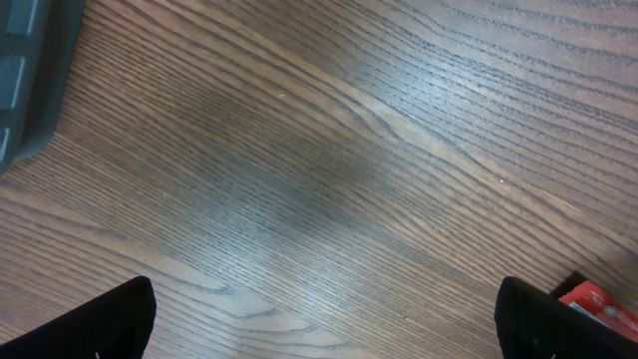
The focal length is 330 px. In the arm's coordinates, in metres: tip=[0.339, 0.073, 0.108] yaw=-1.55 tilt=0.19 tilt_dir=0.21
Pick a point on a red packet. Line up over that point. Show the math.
Red packet: pixel (588, 298)
Spot straight below the gripper: (326, 183)
Offset right in the image ~ 0.179 m
Offset up in the image ~ -0.076 m
Image right, in the arm's axes = (cos(yaw), sin(yaw)) = (cos(-1.55), sin(-1.55)) = (0.021, -1.000)
Image up, in the arm's axes = (-sin(yaw), cos(yaw)) = (1.000, 0.021)
Move = offset right * image right + offset up * image up = 0.179 * (0.021, -1.000) + (-0.076) * (1.000, 0.021) = (-0.072, -0.181) m
Goal = tip + move = (0.339, 0.073) + (-0.072, -0.181) = (0.267, -0.108) m
Distance to move = sqrt((-0.072)**2 + (-0.181)**2) = 0.195 m
Lined up before the move (within 0.02 m)? 0.195 >= 0.02, so no
